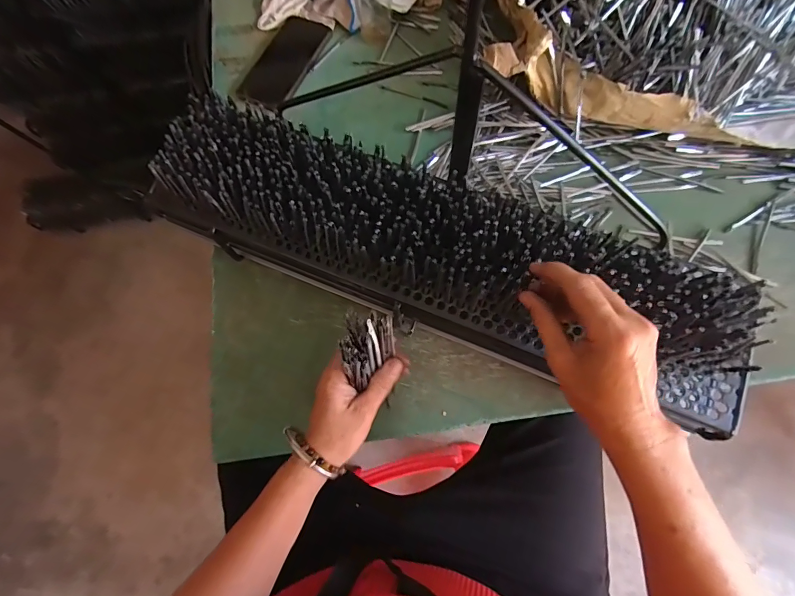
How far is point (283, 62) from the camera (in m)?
0.568
